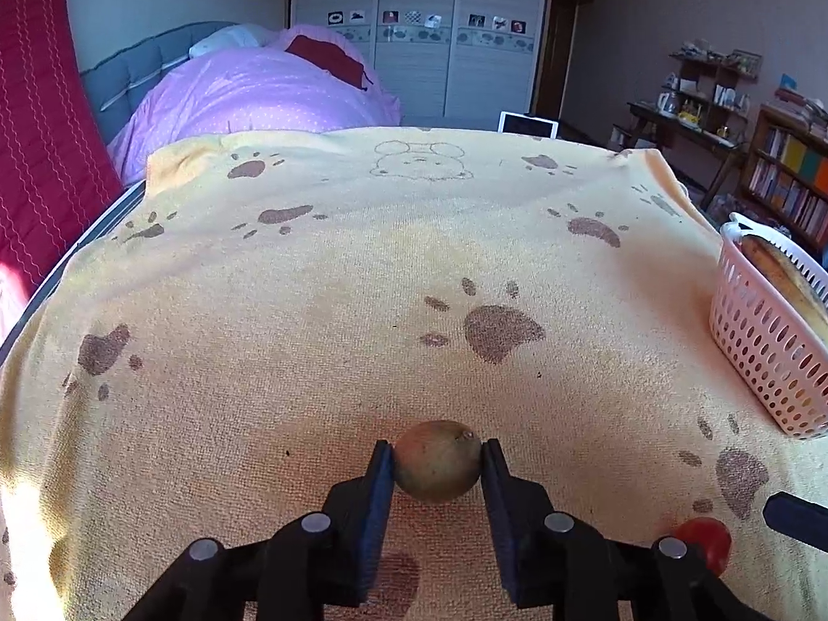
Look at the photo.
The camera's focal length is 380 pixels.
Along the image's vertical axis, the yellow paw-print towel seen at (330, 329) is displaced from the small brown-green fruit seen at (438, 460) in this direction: up.
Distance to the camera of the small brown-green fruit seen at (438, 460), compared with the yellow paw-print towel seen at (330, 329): closer.
